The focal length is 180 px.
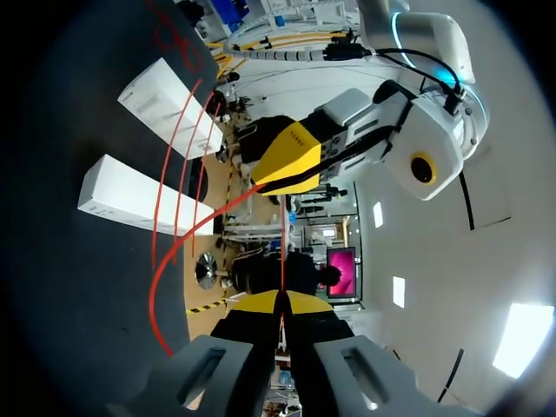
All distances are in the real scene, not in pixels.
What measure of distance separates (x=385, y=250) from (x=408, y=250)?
1.15 m

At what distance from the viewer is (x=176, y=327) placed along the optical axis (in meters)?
0.33

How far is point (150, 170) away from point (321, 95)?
2913 millimetres

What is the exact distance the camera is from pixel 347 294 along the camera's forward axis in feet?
5.95

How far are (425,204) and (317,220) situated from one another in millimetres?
3660

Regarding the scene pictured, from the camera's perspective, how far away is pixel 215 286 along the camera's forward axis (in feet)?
5.68

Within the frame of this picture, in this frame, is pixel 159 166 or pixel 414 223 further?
pixel 414 223

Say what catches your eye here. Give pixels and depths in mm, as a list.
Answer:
- blocks (131, 199): 186 mm

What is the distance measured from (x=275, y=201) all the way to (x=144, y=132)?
381.1 cm

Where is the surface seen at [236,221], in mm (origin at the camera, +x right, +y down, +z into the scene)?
(-546, 102, 2136)

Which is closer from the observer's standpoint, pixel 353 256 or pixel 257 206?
pixel 353 256

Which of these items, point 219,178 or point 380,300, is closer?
point 219,178

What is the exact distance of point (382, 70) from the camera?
176.3 centimetres

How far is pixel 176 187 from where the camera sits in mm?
405

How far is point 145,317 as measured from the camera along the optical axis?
0.25 metres

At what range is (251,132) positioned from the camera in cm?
172.5

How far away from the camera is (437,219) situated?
172.0 cm

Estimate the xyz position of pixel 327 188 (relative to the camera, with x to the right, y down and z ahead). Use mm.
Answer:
(963, -511, 3874)
